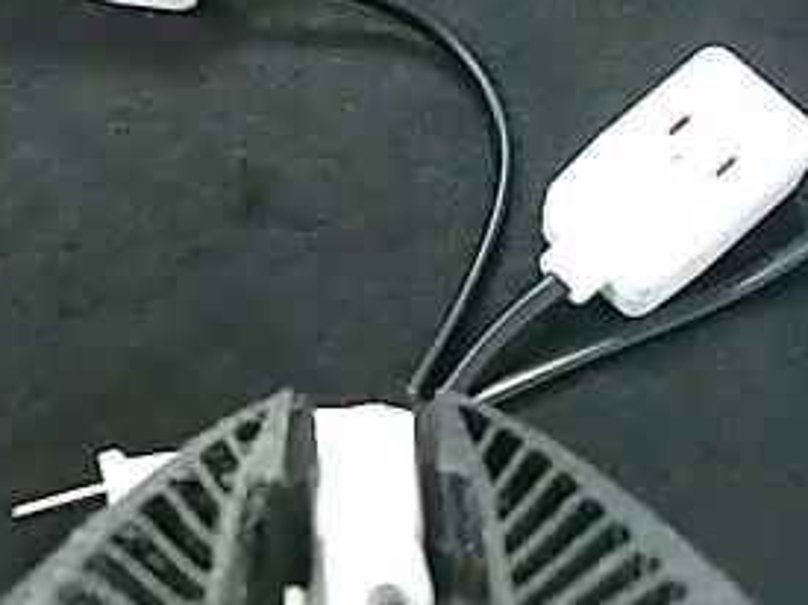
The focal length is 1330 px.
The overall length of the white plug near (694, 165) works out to 54 mm.
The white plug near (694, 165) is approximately 32 mm in width.
